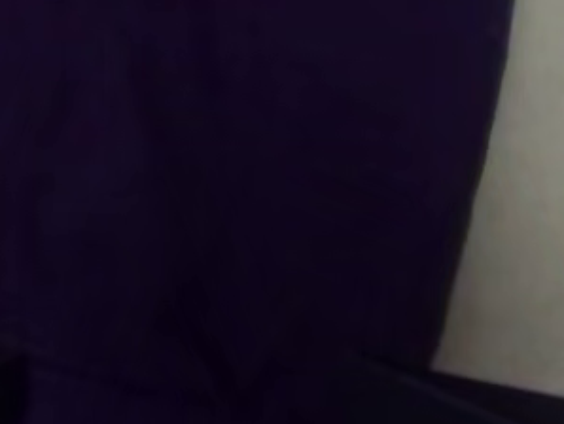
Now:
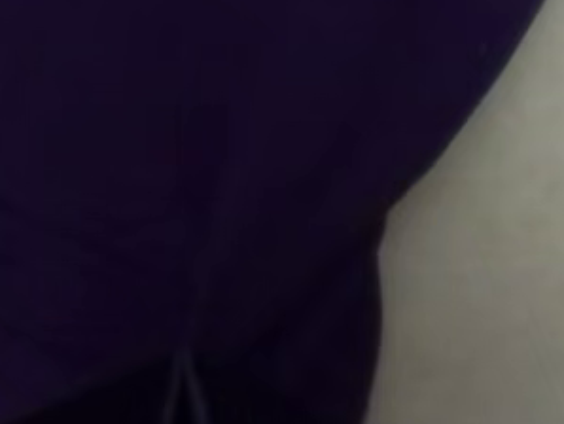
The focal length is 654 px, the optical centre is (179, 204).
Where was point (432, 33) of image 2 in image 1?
[276, 50]
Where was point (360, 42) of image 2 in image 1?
[190, 81]
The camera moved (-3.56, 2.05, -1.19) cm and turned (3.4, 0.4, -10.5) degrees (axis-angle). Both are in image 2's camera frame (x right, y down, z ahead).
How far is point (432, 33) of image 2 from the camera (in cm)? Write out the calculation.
Same point in image 1: (276, 50)
Lens distortion: too large to triangulate
Depth ≈ 14.0 cm
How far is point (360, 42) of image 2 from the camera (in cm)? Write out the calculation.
Same point in image 1: (190, 81)
Lens distortion: too large to triangulate
Depth ≈ 13.9 cm
